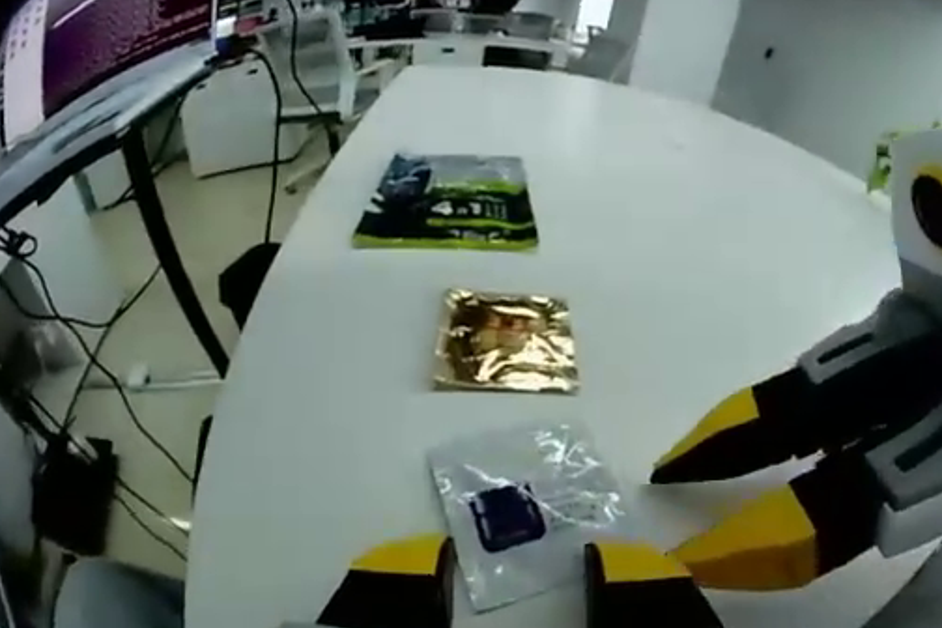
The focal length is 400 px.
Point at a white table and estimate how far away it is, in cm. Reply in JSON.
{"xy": [724, 271], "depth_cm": 26.1}
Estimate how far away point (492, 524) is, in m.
0.130
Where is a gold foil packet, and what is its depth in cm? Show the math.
Position in the image: (509, 337)
Edge pixels: (438, 337), (574, 345)
Size in the image = sqrt((574 - 438)**2 + (345 - 337)**2) = 136 px
True size ~ 6.4 cm
Depth = focal length * true size / size in the image = 400 * 6.4 / 136 = 18.8 cm
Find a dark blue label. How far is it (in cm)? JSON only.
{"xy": [522, 511], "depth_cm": 13.5}
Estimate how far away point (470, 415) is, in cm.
15.8
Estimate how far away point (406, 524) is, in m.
0.126
